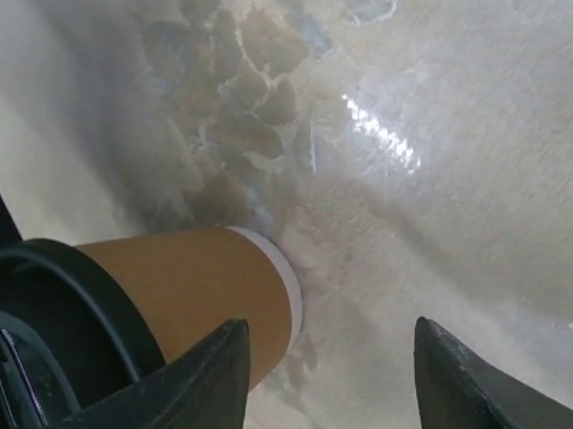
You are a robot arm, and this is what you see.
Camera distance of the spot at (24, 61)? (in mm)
297
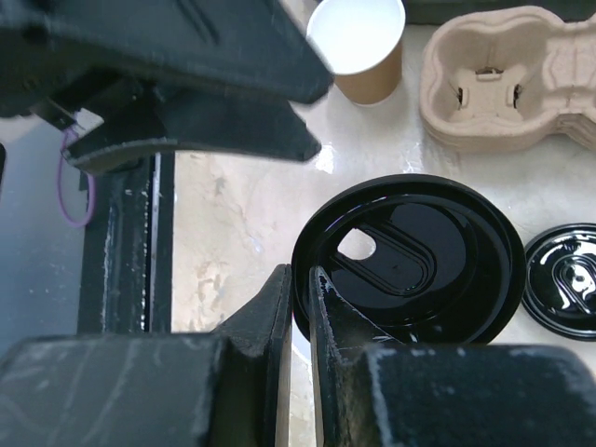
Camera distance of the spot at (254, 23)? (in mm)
107
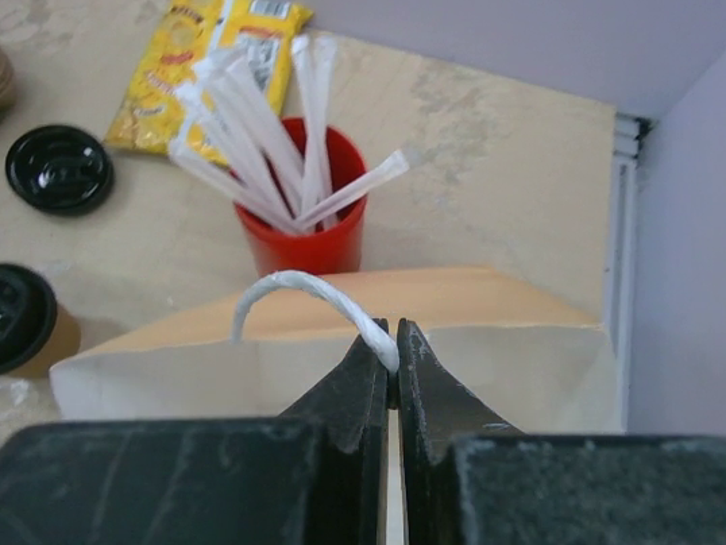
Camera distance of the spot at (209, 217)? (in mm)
555
